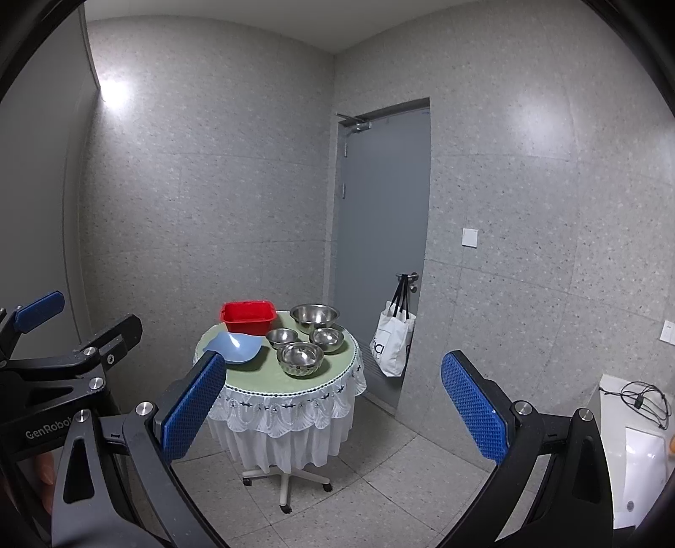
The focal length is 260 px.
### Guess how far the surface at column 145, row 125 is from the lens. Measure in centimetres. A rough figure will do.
The camera is 109 cm from the surface at column 145, row 125.

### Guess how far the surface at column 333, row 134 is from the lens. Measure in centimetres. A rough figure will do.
The camera is 187 cm from the surface at column 333, row 134.

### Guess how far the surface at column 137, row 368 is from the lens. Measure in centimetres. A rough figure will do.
The camera is 139 cm from the surface at column 137, row 368.

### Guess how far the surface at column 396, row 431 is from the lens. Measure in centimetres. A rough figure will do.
The camera is 157 cm from the surface at column 396, row 431.

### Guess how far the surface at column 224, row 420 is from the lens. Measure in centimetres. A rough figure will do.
The camera is 68 cm from the surface at column 224, row 420.

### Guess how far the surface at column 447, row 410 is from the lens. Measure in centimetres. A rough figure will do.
The camera is 133 cm from the surface at column 447, row 410.

